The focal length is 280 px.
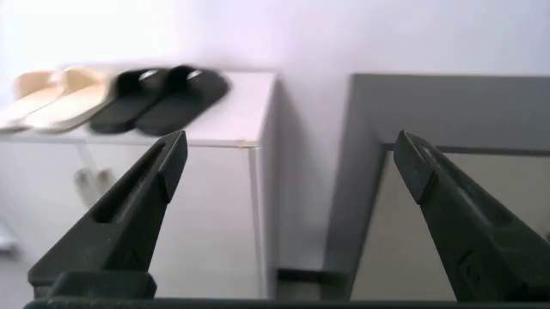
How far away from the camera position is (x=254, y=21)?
50.7 cm

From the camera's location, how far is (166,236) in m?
0.523

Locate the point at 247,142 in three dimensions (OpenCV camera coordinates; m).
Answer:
(-0.037, -0.017, 0.395)

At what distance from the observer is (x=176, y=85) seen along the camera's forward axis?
51.2 centimetres

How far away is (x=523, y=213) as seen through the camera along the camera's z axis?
41.4 cm

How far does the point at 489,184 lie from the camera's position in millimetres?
388

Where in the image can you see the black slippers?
(159, 94)

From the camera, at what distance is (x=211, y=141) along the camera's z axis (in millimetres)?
399

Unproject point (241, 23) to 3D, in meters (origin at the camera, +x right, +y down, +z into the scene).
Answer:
(-0.059, -0.237, 0.509)

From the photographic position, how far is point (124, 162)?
1.403 ft

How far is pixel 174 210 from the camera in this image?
0.482 meters
